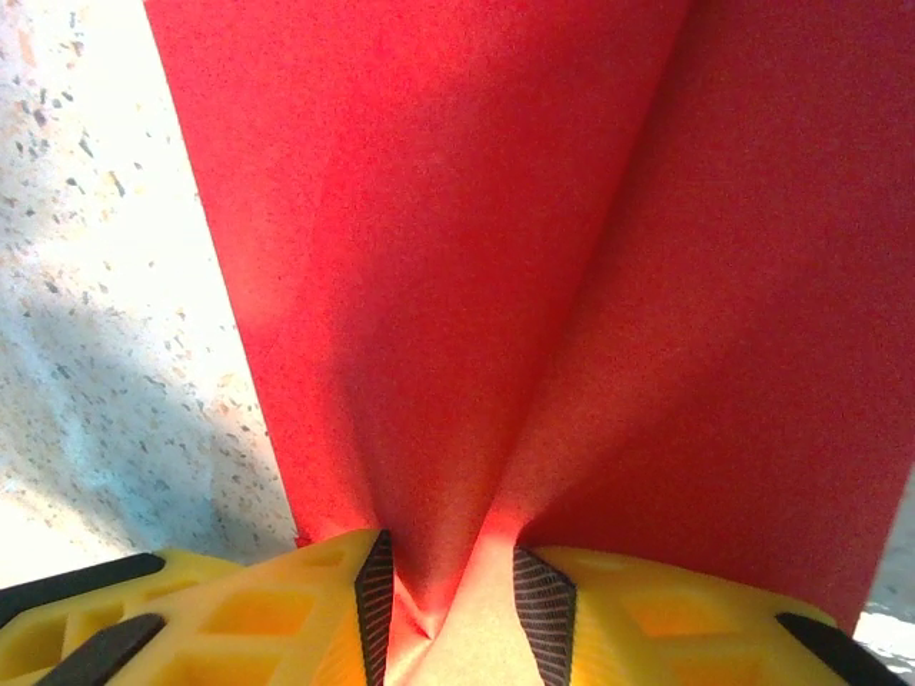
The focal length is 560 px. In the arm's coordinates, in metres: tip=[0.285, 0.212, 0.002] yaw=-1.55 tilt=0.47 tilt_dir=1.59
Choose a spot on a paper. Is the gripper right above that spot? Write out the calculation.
Paper: pixel (472, 259)
Going straight down, the gripper lands at: (467, 556)
Offset right in the image ≈ 0.001 m
Offset up in the image ≈ 0.051 m
Image right, in the arm's axes = (cos(yaw), sin(yaw)) = (cos(-1.55), sin(-1.55)) = (0.021, -1.000)
Image up, in the arm's axes = (-sin(yaw), cos(yaw)) = (1.000, 0.021)
Move = offset right × image right + offset up × image up = 0.001 × (0.021, -1.000) + 0.051 × (1.000, 0.021) = (0.051, 0.000) m
Target = tip + move = (0.285, 0.212) + (0.051, 0.000) = (0.336, 0.212) m
Length of the move = √(0.051² + 0.000²) = 0.051 m
Lined up (within 0.02 m)? 0.051 ≥ 0.02, so no
